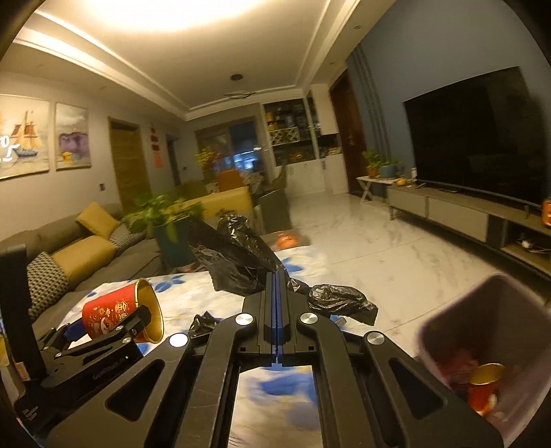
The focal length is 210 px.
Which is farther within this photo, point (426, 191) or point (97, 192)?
point (97, 192)

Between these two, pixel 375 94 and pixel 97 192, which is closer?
pixel 97 192

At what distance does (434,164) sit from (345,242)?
3.780 feet

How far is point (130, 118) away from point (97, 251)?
8.450ft

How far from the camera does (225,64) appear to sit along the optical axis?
2612 millimetres

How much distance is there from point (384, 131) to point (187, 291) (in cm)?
292.6

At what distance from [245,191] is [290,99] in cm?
351.0

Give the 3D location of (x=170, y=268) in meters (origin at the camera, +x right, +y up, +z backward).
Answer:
(-0.358, -0.144, -0.655)

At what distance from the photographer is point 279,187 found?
385.7cm

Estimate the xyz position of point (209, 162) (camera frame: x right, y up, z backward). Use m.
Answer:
(-1.193, 1.151, -3.603)

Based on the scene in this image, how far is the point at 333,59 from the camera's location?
8.539 feet

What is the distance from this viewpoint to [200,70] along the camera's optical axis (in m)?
2.590

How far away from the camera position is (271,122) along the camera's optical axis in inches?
183.65

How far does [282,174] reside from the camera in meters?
3.903

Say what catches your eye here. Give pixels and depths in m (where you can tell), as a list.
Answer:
- crumpled black trash bag [234, 254]: 0.132 m
- TV [479, 137]
- grey-purple bin [517, 310]

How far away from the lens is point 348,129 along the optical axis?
11.848ft

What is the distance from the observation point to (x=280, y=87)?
13.760 feet

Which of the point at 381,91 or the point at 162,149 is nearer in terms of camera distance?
the point at 381,91
